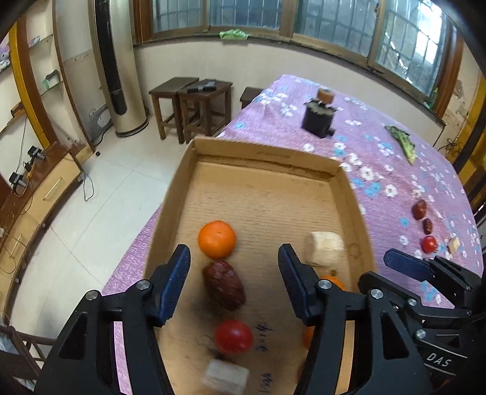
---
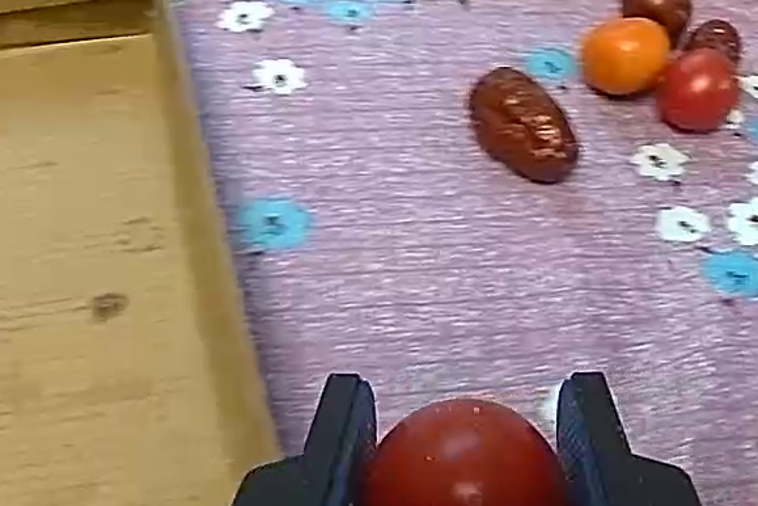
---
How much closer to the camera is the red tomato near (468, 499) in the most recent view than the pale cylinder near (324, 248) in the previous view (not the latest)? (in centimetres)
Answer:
5.7 centimeters
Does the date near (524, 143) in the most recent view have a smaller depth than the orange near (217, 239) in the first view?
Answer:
No
